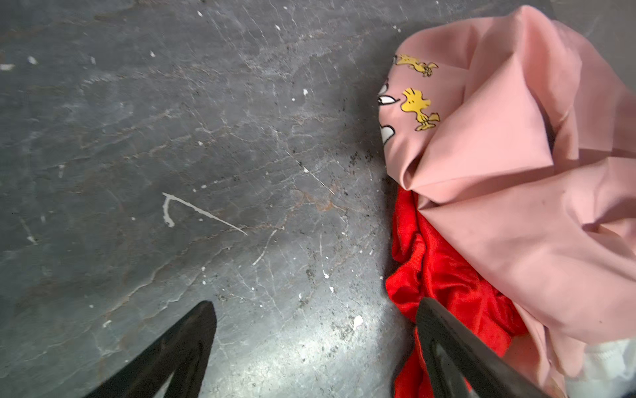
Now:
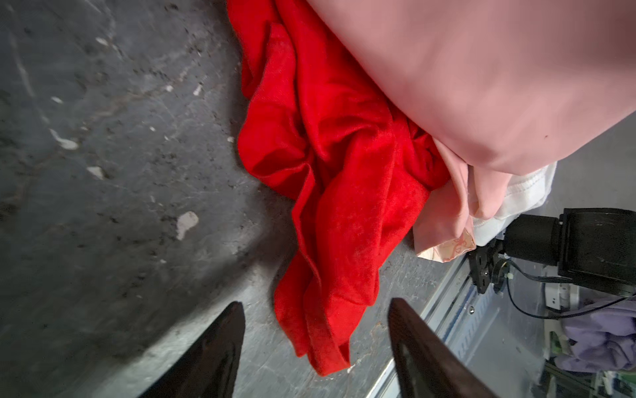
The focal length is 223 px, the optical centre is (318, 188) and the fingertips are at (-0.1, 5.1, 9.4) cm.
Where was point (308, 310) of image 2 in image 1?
out of view
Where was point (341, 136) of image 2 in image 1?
[445, 286]
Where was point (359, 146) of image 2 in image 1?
[457, 296]
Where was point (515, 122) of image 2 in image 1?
[571, 308]
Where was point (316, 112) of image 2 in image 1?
[430, 270]
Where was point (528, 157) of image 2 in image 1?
[590, 333]
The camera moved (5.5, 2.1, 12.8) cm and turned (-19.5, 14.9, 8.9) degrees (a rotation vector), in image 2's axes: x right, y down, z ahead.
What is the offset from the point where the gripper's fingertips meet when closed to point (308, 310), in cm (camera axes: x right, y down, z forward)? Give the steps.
Same point in image 1: out of view, so can't triangulate
Depth by eye: about 11.6 cm
Right of the camera: about -0.5 cm
Down from the camera: about 6.0 cm
Offset = (right, down, depth) - fingertips = (-0.5, 6.0, 11.6) - (-0.1, 5.1, 9.4) = (-0.4, 0.9, 2.2) cm
Between the fingers? no
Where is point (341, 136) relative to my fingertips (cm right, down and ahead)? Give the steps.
Same point in image 1: (445, 286)
Lens distortion: small, but non-square pixels can throw off triangulation
Depth by eye: about 13.0 cm
Right of the camera: about 1.4 cm
Down from the camera: about -2.8 cm
Offset = (right, down, depth) - fingertips = (1.4, -2.8, 13.0) - (-0.1, 5.1, 9.4) = (1.5, -7.9, 3.6) cm
Between the fingers? no
